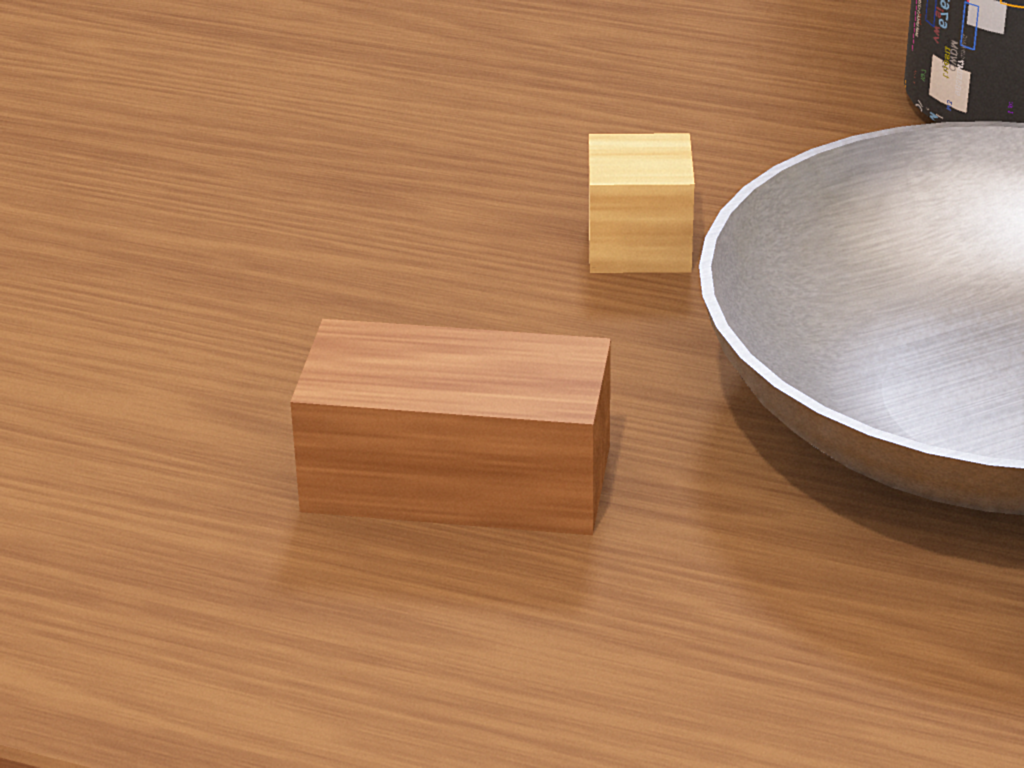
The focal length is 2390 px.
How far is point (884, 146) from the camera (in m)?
0.697
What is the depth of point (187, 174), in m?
0.769
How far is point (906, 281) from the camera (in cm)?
69.3
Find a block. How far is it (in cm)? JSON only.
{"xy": [640, 203], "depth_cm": 70.2}
